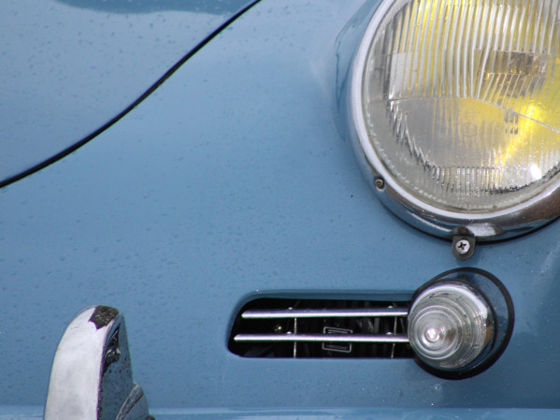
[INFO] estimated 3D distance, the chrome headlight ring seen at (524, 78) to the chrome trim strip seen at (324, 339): 21 centimeters
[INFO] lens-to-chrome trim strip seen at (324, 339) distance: 77 centimeters
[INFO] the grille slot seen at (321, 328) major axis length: 11 centimeters
